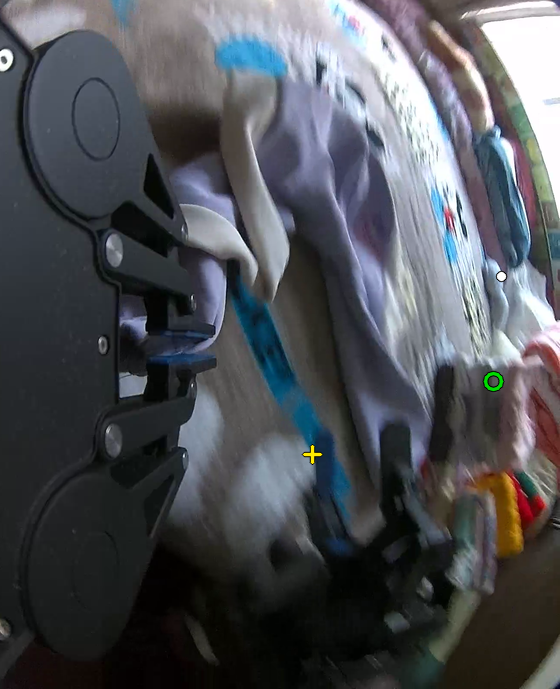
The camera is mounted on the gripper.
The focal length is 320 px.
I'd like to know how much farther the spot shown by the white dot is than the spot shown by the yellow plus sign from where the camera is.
62.9 cm.

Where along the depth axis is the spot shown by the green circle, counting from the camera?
45.6 cm.

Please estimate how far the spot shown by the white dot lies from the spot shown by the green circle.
70.1 cm.

